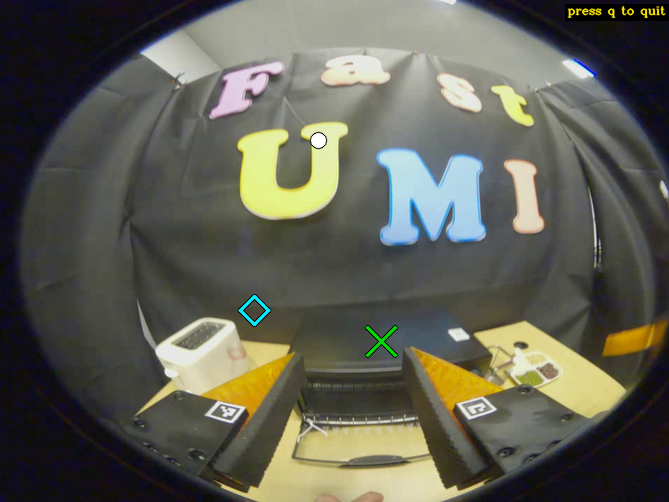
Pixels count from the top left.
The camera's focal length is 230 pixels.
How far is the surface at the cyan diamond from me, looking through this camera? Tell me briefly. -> Maybe 0.672 meters.
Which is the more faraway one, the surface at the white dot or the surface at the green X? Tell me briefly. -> The surface at the white dot, by depth.
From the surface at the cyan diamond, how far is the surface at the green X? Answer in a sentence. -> They're about 0.475 meters apart.
